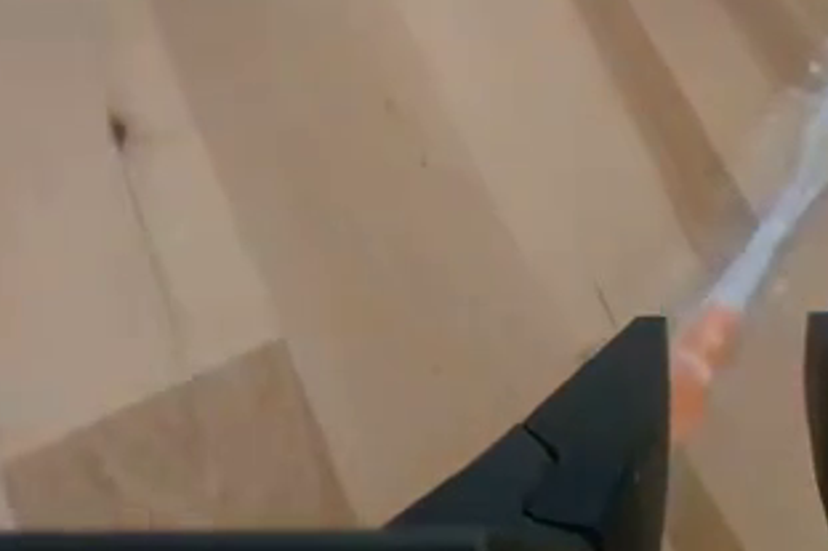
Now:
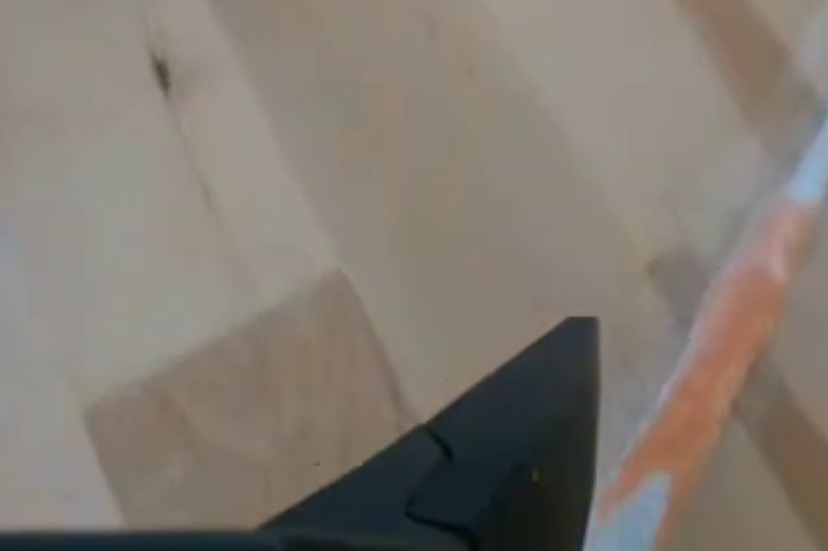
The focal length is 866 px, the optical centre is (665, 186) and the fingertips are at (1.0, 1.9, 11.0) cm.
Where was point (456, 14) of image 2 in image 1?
[415, 100]
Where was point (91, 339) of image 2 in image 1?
[18, 393]
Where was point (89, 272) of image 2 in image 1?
[23, 325]
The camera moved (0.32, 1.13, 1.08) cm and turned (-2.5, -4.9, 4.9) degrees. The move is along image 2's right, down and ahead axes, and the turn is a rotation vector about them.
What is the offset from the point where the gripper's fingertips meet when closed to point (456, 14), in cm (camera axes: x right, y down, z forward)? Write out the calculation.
In image 1: (415, 100)
Lens distortion: small
Without the rotation = (415, 100) rotated by (2.5, 4.9, -4.9) degrees = (485, 82)
Parallax in y = 82 − 14 = 68 px
Pixels from centre = 82 − 186 = -104 px
Depth = (focal length × move down − pixels from centre × move ahead) / parallax = (866 × 1.13 − (-104) × 1.08) / 68 = (978.58 − (-112.32)) / 68 = 1090.9 / 68 = 16.0 cm
Right of the camera = (x − centre x) × depth / focal length = (456 − 665) × 16.0 / 866 = -3.9 cm
Down from the camera = (y − centre y) × depth / focal length = (14 − 186) × 16.0 / 866 = -3.2 cm
From the fingertips = (right, down, depth) − fingertips = (-3.9, -3.2, 16.0) − (1.0, 1.9, 11.0) = (-4.9, -5.1, 5.0) cm
Between the fingers? no
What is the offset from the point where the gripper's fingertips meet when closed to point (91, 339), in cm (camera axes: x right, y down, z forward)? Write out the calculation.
In image 1: (18, 393)
Lens distortion: small
Without the rotation = (18, 393) rotated by (2.5, 4.9, -4.9) degrees = (149, 391)
Parallax in x = 149 − 91 = 58 px
Pixels from centre = 149 − 665 = -516 px
Depth = (focal length × move right − pixels from centre × move ahead) / parallax = (866 × 0.32 − (-516) × 1.08) / 58 = (277.12 − (-557.28)) / 58 = 834.4 / 58 = 14.4 cm
Right of the camera ≈ -9.7 cm
Down from the camera ≈ 2.6 cm
From the fingertips = (right, down, depth) − fingertips = (-9.7, 2.6, 14.4) − (1.0, 1.9, 11.0) = (-10.7, 0.7, 3.4) cm
Between the fingers? no
